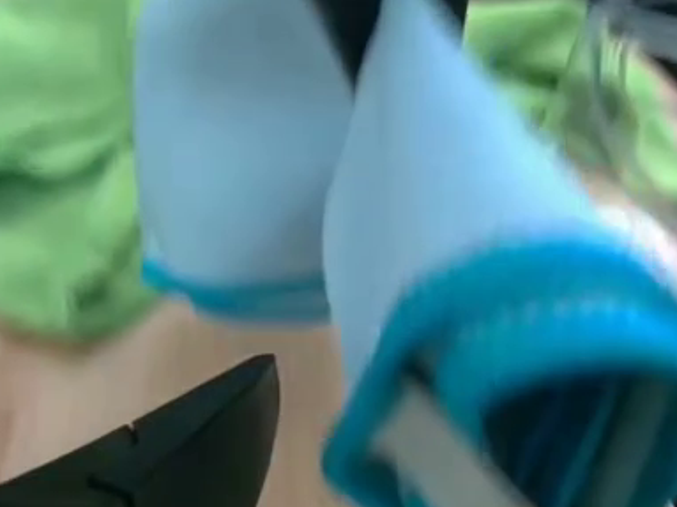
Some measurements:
### Is the surface at x=633, y=106 farther from the camera than the surface at x=317, y=479?
yes

### Is the surface at x=513, y=265 farther from the camera than the surface at x=126, y=76?
no

### Is the surface at x=561, y=143 farther from the camera than the surface at x=147, y=421?
yes

### How far does the camera sit from the surface at x=202, y=428?
75 millimetres

### Give the 3D distance separating the surface at x=633, y=106 and the surface at x=202, y=428.
365 millimetres

### Report the point-to-point distance between the surface at x=513, y=265 and the surface at x=147, y=421.
53 millimetres

